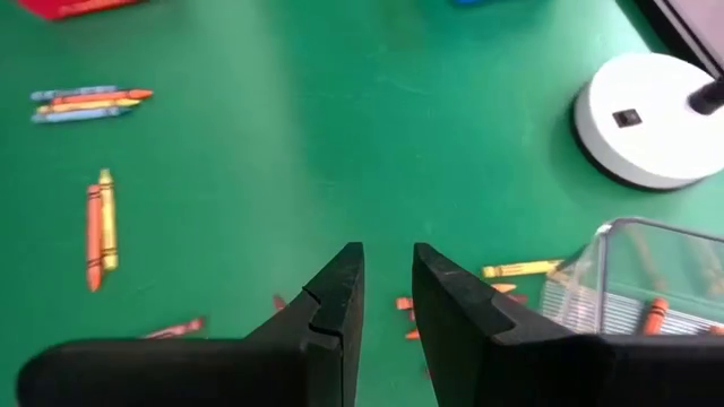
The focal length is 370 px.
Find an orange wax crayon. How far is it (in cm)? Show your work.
Location: (94, 190)
Edge pixels: (94, 184), (94, 291)
Size in the image = 291 − 184 = 107 px
Physical size ≈ 9.3 cm
Distance from the camera = focal length × physical size / size in the image = 370 × 9.3 / 107 = 32.2 cm
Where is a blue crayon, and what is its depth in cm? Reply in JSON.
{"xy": [92, 113], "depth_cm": 34.7}
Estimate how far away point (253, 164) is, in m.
0.331
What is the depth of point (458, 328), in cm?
7.2
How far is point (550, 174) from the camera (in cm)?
32.1
